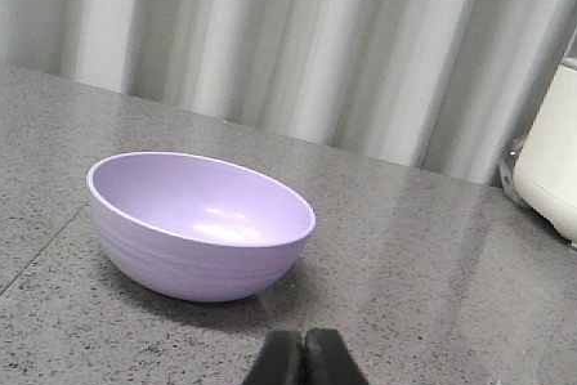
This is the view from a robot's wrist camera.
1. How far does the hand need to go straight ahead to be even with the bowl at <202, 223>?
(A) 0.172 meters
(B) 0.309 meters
B
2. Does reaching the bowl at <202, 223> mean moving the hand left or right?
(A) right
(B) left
B
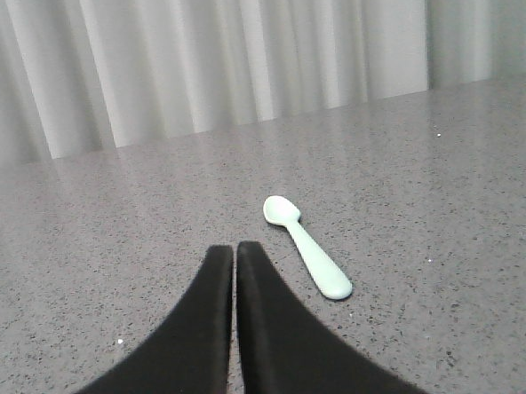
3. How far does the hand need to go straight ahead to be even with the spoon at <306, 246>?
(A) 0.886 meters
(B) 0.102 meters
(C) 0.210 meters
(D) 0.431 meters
C
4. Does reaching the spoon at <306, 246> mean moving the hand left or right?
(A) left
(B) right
B
